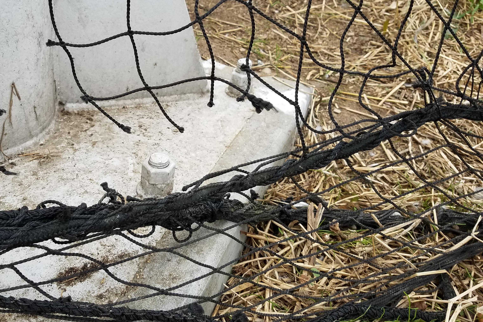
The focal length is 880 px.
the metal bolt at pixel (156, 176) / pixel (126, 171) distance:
8 centimetres.
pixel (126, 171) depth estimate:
102 centimetres.
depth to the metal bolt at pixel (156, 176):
95 centimetres.
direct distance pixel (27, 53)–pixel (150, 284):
29 centimetres.
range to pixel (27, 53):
98 centimetres.
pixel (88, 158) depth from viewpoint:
103 centimetres.
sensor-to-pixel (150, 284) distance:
90 centimetres.
